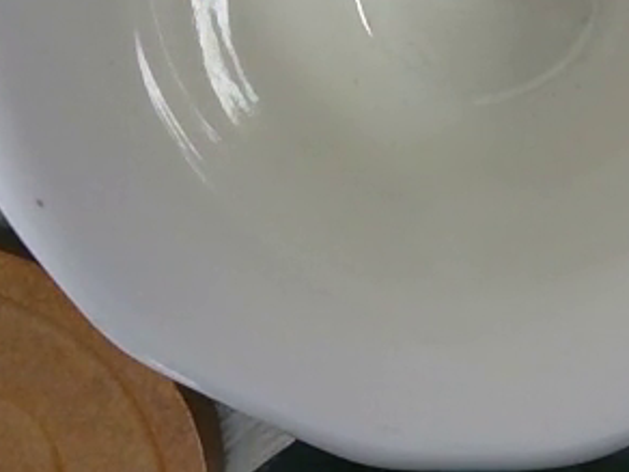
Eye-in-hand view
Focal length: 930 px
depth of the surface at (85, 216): 8.4 cm.
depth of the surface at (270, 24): 9.9 cm.
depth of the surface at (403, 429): 8.4 cm.
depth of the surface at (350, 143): 9.7 cm.
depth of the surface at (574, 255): 8.4 cm.
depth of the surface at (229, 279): 8.6 cm.
